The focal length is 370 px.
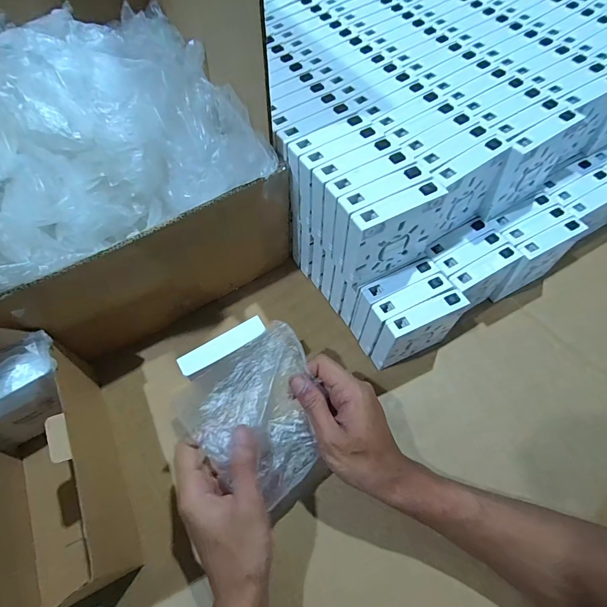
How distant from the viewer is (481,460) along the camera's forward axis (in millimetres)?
374

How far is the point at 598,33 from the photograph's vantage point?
0.440 m

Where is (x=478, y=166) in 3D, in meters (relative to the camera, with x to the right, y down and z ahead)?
(0.155, -0.121, 0.340)

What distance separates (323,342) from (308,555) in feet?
0.696

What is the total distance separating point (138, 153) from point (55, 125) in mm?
79

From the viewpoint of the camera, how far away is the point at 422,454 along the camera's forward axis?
1.227 ft

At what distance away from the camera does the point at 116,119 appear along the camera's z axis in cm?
35.1

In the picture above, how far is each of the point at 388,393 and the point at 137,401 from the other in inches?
10.95

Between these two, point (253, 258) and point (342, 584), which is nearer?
point (342, 584)

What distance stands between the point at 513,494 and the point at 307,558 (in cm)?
20.5

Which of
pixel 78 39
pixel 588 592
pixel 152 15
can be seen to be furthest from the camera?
pixel 152 15

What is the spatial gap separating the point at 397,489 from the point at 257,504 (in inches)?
4.44

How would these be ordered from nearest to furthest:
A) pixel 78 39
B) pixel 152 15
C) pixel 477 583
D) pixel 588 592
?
pixel 588 592 → pixel 477 583 → pixel 78 39 → pixel 152 15

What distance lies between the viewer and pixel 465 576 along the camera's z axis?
1.032 ft

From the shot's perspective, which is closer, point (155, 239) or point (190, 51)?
point (155, 239)

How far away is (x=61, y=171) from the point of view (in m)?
0.355

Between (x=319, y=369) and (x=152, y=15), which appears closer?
(x=319, y=369)

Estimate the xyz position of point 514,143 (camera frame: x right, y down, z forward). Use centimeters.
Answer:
(19.1, -14.5, 35.1)

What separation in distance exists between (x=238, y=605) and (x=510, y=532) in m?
0.209

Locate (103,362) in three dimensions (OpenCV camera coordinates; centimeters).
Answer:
(-22.6, 6.7, 39.7)

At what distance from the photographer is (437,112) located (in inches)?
14.79

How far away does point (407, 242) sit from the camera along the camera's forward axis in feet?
1.162

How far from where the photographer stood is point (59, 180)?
35.1cm
